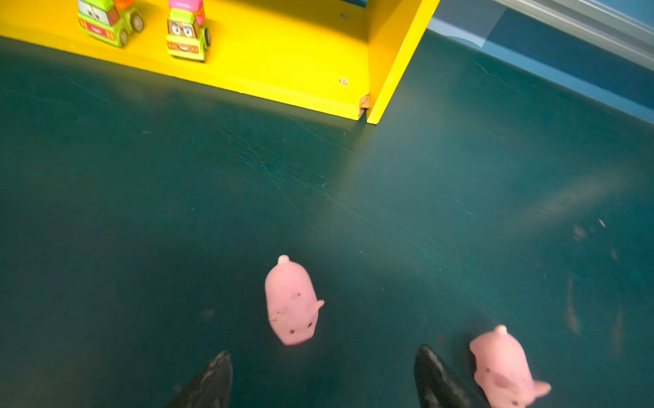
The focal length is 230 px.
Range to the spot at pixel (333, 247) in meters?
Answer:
0.177
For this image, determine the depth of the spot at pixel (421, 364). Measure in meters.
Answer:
0.082
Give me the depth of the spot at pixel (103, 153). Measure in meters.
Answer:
0.167
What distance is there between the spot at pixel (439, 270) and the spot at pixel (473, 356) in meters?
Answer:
0.060
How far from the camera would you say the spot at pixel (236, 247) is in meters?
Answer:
0.160
